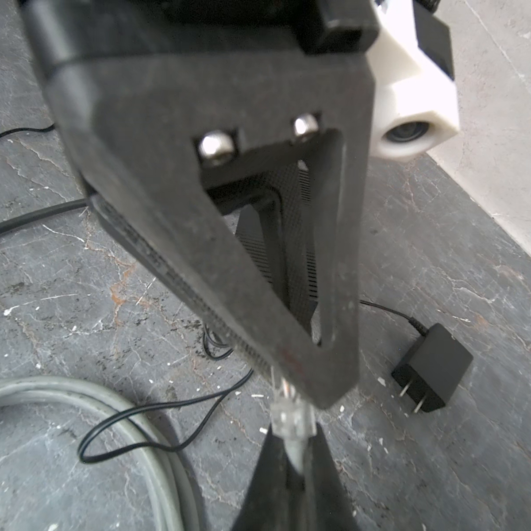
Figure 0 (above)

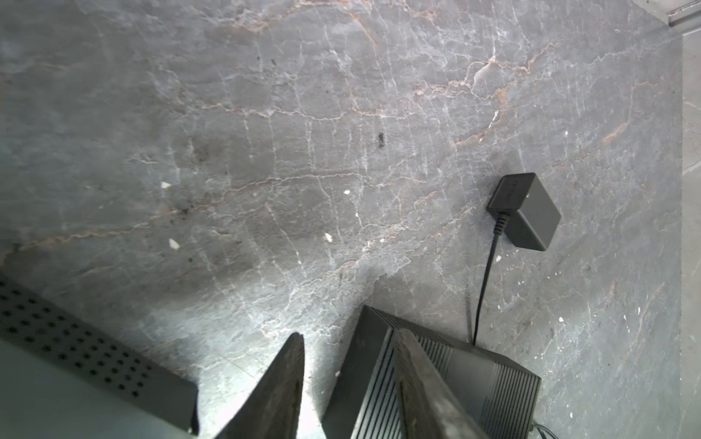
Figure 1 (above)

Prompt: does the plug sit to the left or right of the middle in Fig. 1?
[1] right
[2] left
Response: 1

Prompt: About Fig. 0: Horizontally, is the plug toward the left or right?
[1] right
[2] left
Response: 1

